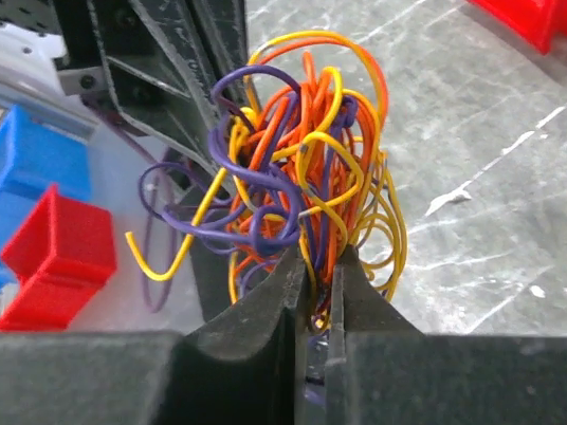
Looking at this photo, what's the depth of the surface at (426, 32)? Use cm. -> 36.0 centimeters.
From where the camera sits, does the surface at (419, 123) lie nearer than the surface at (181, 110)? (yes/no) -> No.
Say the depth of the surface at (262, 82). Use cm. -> 49.6 centimeters.
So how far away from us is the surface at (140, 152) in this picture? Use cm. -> 59.3 centimeters.
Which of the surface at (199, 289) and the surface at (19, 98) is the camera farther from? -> The surface at (19, 98).
